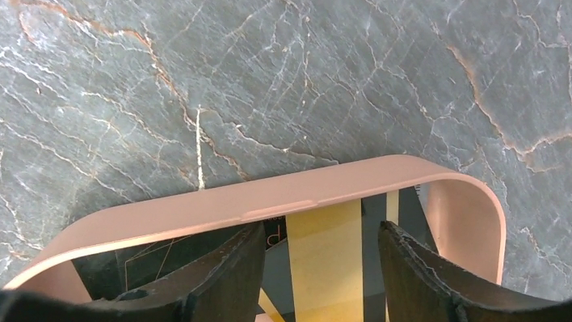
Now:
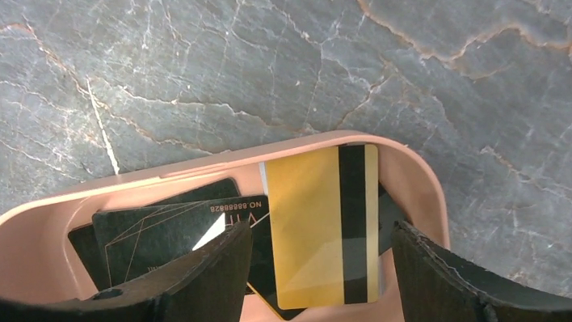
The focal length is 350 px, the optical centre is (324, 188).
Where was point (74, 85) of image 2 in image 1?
[181, 113]
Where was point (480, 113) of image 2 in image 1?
[529, 200]
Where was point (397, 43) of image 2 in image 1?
[491, 132]
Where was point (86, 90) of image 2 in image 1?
[193, 121]
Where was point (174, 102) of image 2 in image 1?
[286, 150]
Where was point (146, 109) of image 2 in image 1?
[254, 153]
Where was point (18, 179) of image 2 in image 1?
[80, 208]
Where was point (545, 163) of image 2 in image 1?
[558, 245]
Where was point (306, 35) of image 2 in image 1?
[424, 109]
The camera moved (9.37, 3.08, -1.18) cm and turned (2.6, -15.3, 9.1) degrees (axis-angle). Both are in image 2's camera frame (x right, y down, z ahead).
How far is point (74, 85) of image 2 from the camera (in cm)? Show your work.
In image 1: (181, 113)
Lens distortion: small
With the camera's turn undone = (181, 113) rotated by (-2.6, 15.3, -9.1) degrees = (274, 149)
Parallax in x = 274 − 74 = 200 px
Pixels from centre = 274 − 324 = -50 px
Depth = (focal length × move right − pixels from centre × move ahead) ÷ parallax = (350 × 9.37 − (-50) × (-1.18)) ÷ 200 = (3279.5 − 59) ÷ 200 = 3220.5 ÷ 200 = 16.1 cm
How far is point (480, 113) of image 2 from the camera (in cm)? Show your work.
In image 1: (529, 200)
Lens distortion: small
With the camera's turn undone = (529, 200) rotated by (-2.6, 15.3, -9.1) degrees = (682, 172)
Parallax in x = 682 − 480 = 202 px
Pixels from centre = 682 − 324 = 358 px
Depth = (focal length × move right − pixels from centre × move ahead) ÷ parallax = (350 × 9.37 − 358 × (-1.18)) ÷ 202 = (3279.5 − (-422.44)) ÷ 202 = 3701.94 ÷ 202 = 18.3 cm
